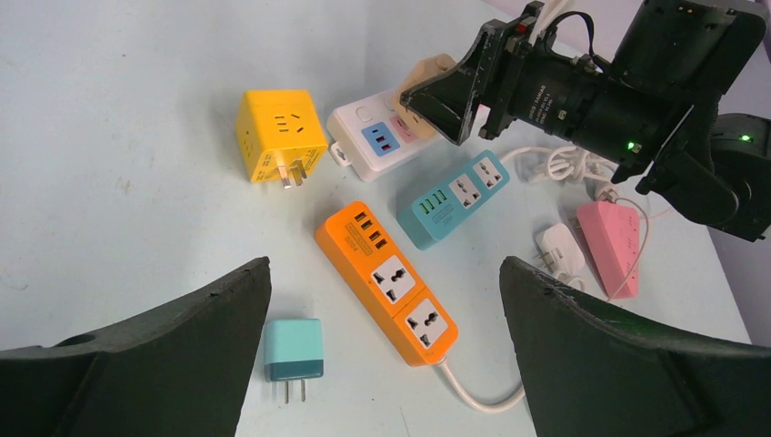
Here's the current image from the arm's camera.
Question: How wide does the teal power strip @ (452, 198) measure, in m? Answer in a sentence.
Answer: The real-world width of the teal power strip @ (452, 198) is close to 0.048 m.

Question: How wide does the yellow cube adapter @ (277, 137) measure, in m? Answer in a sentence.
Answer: The real-world width of the yellow cube adapter @ (277, 137) is close to 0.080 m.

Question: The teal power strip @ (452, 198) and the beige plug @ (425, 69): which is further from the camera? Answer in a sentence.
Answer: When the teal power strip @ (452, 198) and the beige plug @ (425, 69) are compared by camera distance, the farther is the teal power strip.

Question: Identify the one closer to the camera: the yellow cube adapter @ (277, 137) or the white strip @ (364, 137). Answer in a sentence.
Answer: Out of the yellow cube adapter @ (277, 137) and the white strip @ (364, 137), closest to the camera is the yellow cube adapter.

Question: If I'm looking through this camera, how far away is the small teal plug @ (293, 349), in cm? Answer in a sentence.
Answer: Looking through the camera, the small teal plug @ (293, 349) is about 29.2 cm away.

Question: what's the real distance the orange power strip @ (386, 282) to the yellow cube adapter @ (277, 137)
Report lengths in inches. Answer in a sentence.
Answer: The distance from the orange power strip @ (386, 282) to the yellow cube adapter @ (277, 137) is 6.1 in.

